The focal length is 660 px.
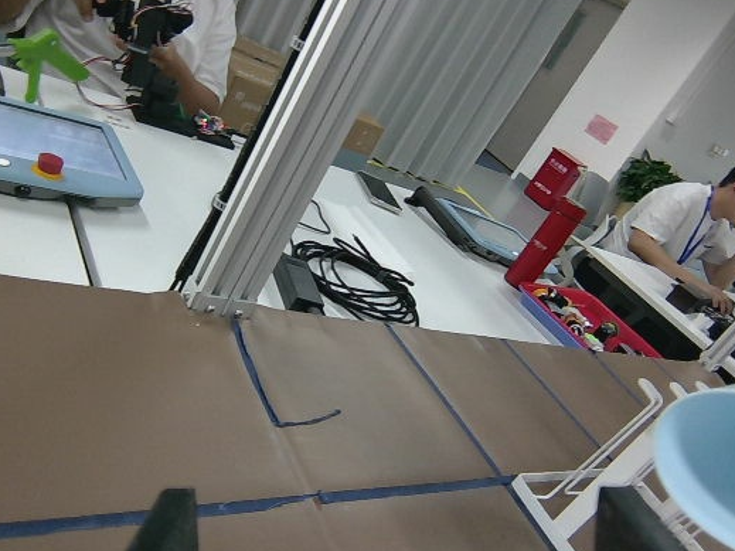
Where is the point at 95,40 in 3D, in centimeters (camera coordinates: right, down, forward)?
(-54.0, -46.7, 128.3)

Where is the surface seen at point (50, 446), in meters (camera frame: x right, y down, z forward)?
(-0.205, 0.111, 0.422)

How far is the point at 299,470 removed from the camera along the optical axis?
0.527 meters

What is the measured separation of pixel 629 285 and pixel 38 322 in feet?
6.638

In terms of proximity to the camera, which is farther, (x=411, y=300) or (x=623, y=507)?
(x=411, y=300)

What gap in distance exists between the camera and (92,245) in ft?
2.499

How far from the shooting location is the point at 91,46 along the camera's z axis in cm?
128.7

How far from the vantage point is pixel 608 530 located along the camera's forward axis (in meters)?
0.142

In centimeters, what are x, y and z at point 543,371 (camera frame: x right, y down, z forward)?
(25.1, 13.8, 95.0)

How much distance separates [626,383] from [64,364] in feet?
2.942

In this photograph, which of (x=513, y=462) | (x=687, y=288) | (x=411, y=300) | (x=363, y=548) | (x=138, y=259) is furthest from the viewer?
(x=687, y=288)

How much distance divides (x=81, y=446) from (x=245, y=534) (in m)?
0.125

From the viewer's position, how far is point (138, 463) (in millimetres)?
449

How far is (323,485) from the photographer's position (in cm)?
52.8

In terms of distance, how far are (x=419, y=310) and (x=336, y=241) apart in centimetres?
18.0

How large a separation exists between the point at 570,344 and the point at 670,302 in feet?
3.525

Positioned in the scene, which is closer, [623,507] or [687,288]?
[623,507]

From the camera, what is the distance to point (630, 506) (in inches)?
5.35

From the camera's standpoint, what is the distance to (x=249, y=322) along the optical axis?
2.158 ft

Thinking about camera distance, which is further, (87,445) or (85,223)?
(85,223)

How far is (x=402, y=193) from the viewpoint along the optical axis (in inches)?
63.65

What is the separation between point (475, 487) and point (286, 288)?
1.234 ft

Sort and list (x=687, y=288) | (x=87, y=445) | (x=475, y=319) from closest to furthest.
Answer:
1. (x=87, y=445)
2. (x=475, y=319)
3. (x=687, y=288)
